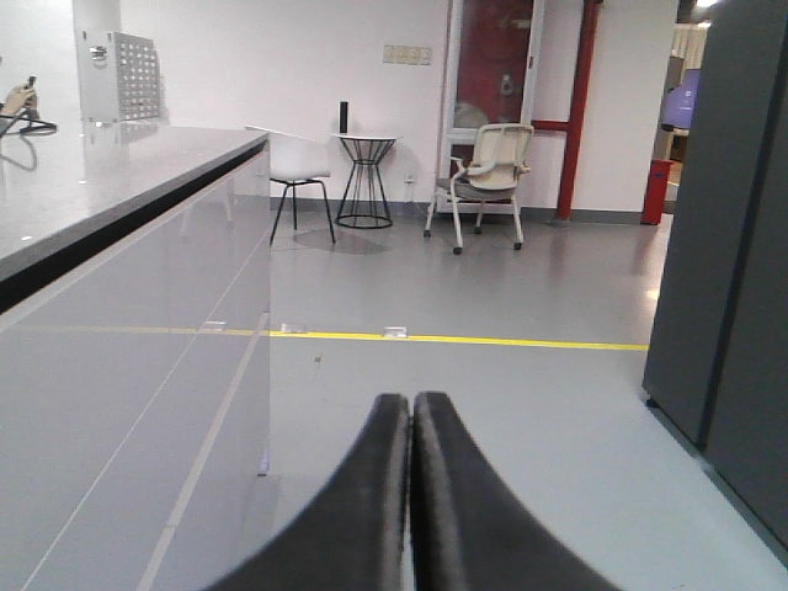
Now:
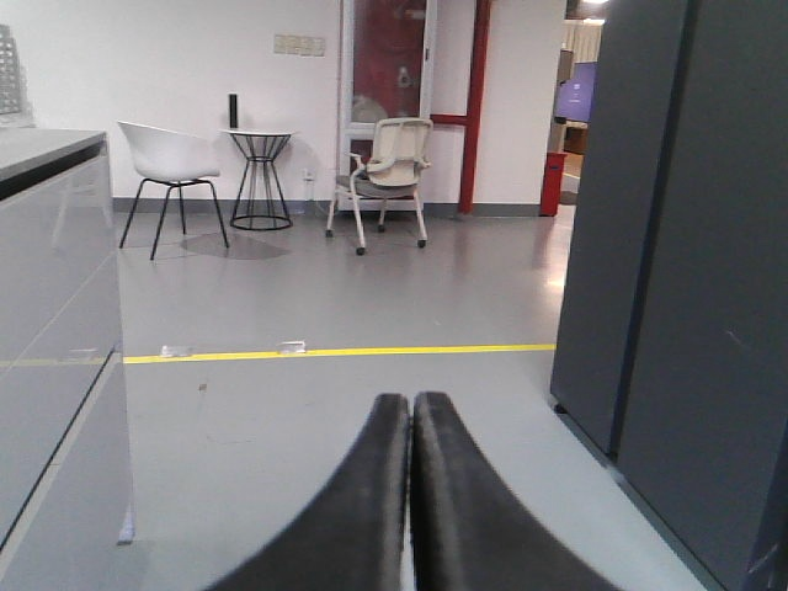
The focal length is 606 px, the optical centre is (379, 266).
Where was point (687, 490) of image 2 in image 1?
[771, 476]
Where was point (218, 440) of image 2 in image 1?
[333, 403]
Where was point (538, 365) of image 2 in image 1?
[632, 363]
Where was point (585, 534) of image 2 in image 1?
[669, 511]
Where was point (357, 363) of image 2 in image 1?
[455, 350]
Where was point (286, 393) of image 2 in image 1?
[391, 370]
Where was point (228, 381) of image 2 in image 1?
[339, 356]
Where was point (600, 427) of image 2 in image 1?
[689, 421]
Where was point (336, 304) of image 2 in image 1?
[435, 297]
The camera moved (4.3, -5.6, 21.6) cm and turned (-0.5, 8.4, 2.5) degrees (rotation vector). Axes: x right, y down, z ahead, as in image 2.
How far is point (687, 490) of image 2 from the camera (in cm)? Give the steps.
Match in image 1: (771, 476)
Lens distortion: small
With the camera's turn undone = (771, 476) rotated by (0.5, -8.4, -2.5) degrees = (662, 440)
Parallax in y = 440 - 490 = -50 px
Pixels from centre = 440 - 266 = 174 px
Depth = (focal length × move down - pixels from centre × move ahead) / parallax = (606 × (-5.6) - 174 × 21.6) / (-50) = (-3393.6 - 3758.4) / (-50) = -7152 / (-50) = 143.0 cm
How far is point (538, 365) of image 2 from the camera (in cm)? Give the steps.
Match in image 1: (632, 363)
Lens distortion: small
With the camera's turn undone = (632, 363) rotated by (0.5, -8.4, -2.5) degrees = (536, 344)
Parallax in y = 344 - 365 = -21 px
Pixels from centre = 344 - 266 = 78 px
Depth = (focal length × move down - pixels from centre × move ahead) / parallax = (606 × (-5.6) - 78 × 21.6) / (-21) = (-3393.6 - 1684.8) / (-21) = -5078.4 / (-21) = 241.8 cm
